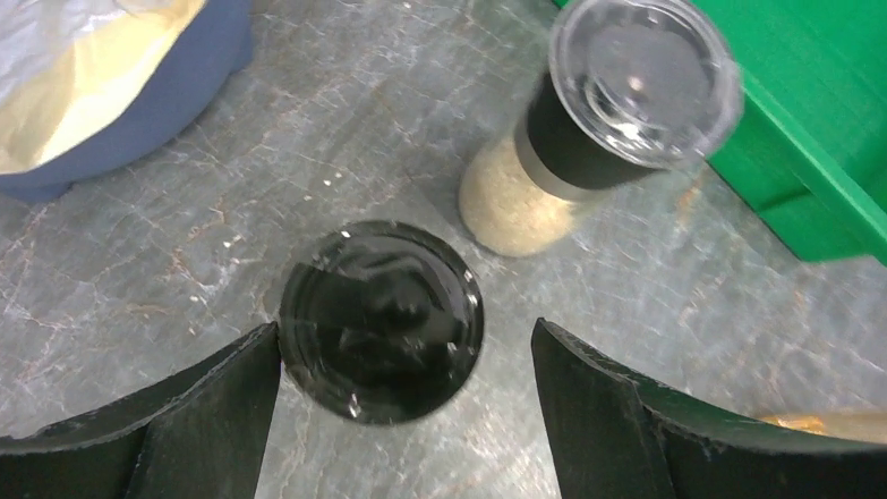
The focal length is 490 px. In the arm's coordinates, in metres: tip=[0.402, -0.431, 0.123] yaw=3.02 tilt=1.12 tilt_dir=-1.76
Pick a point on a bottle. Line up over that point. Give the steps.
Bottle: at (634, 108)
Where the gripper would land: (407, 336)
Gap right in the image ≈ 0.064 m
Gap up in the image ≈ 0.063 m
Image right, in the arm's axes = (cos(yaw), sin(yaw)) = (cos(3.02), sin(3.02)) = (-0.993, 0.121)
Image up, in the arm's axes = (-sin(yaw), cos(yaw)) = (-0.121, -0.993)
Move = gap right * image right + gap up * image up = 0.064 * (-0.993, 0.121) + 0.063 * (-0.121, -0.993) = (-0.071, -0.055) m
Goal = tip + move = (0.402, -0.431) + (-0.071, -0.055) = (0.331, -0.486) m
Distance to move = sqrt((-0.071)^2 + (-0.055)^2) = 0.090 m
Already lined up (within 0.02 m)? 0.090 >= 0.02, so no
